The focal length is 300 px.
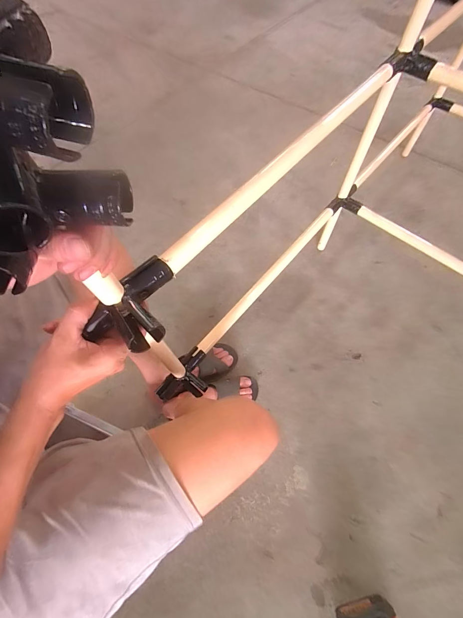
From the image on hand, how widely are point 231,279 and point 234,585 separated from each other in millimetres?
775

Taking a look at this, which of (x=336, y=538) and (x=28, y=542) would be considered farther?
(x=336, y=538)

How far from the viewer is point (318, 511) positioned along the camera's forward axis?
0.71 metres

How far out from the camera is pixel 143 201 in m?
1.20

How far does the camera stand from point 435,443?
0.77 metres

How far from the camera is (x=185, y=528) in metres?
0.32

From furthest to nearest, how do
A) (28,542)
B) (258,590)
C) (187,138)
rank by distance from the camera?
(187,138) > (258,590) > (28,542)

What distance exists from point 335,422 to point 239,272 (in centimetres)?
53.1

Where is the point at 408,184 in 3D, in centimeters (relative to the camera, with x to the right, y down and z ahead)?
(71.1, -49.7, 121.2)

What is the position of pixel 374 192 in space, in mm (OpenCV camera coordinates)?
(552, -448, 1163)

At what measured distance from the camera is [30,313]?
41.0 centimetres

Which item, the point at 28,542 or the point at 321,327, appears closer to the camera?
the point at 28,542

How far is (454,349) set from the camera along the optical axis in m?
0.89

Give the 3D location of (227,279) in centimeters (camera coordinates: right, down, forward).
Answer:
(-1.4, -9.8, 99.8)

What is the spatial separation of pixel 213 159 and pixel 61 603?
1.37m

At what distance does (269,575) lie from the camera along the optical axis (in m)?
0.66

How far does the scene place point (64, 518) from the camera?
29.8 cm

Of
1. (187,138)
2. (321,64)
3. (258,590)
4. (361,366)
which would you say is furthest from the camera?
(321,64)

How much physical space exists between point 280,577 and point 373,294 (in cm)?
79.6

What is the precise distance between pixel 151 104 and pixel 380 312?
1.40m

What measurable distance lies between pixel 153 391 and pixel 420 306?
0.86m

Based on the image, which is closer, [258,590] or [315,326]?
[258,590]

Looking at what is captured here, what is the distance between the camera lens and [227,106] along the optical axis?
1.42 metres
